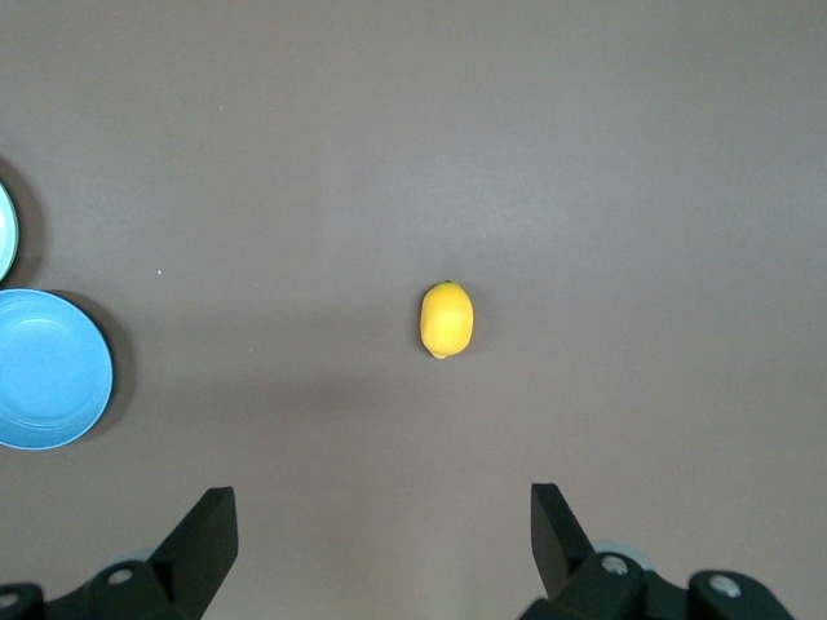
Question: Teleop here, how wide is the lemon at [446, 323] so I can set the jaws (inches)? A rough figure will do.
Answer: 2 inches.

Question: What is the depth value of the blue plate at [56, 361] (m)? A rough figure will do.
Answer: 0.61 metres.

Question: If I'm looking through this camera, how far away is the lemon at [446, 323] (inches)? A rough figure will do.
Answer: 22 inches.

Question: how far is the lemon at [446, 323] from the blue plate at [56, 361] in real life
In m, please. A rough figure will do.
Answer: 0.48 metres.

